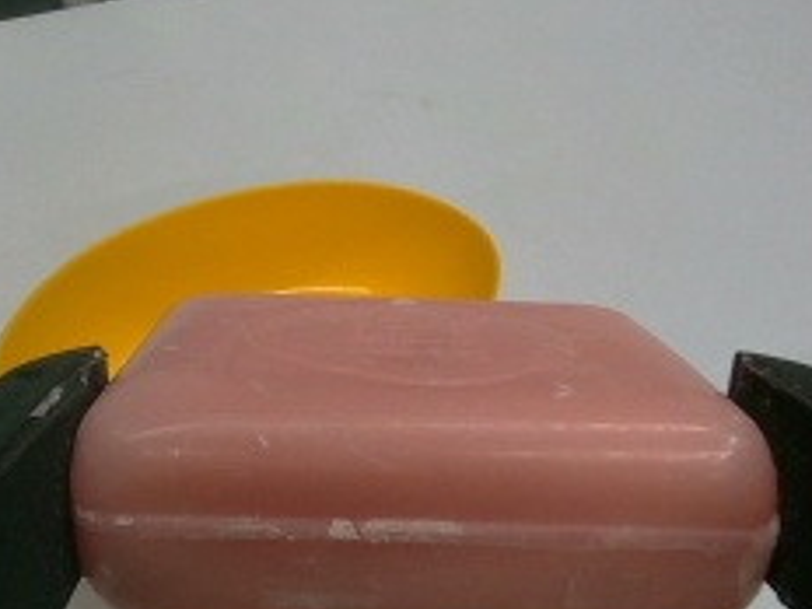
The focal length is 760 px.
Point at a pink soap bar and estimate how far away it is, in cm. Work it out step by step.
Pixel: (369, 463)
Endpoints: (75, 456), (771, 474)
Size in the image = √((771 - 75)² + (474 - 456)²) = 696 px
Real size ≈ 7.1 cm
Depth = focal length × real size / size in the image = 760 × 7.1 / 696 = 7.8 cm
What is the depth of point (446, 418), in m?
0.078
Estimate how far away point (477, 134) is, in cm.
31.3
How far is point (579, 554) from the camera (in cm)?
7.7
